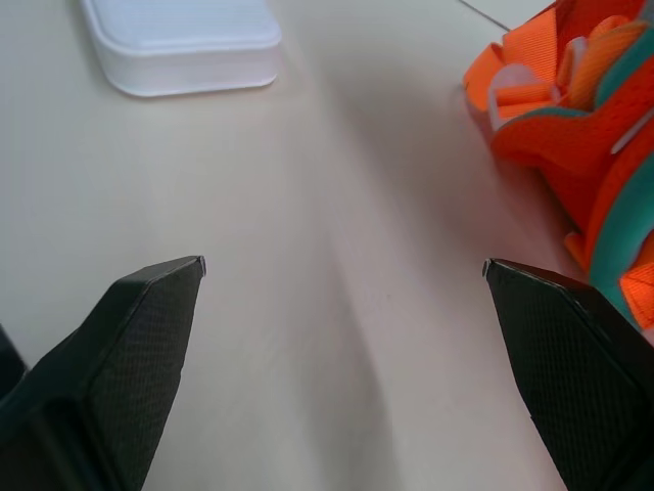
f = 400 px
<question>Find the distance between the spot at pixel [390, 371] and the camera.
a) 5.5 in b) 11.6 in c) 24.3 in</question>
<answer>a) 5.5 in</answer>
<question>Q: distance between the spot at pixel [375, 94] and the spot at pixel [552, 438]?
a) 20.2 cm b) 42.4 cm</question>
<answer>a) 20.2 cm</answer>
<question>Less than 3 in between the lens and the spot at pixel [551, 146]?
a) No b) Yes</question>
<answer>a) No</answer>
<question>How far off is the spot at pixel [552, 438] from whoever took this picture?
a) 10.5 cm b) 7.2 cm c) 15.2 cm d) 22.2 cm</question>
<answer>b) 7.2 cm</answer>
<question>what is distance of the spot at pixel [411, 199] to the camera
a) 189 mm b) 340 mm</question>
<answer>a) 189 mm</answer>
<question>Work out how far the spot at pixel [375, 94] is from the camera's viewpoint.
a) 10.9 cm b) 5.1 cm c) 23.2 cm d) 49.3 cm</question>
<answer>c) 23.2 cm</answer>
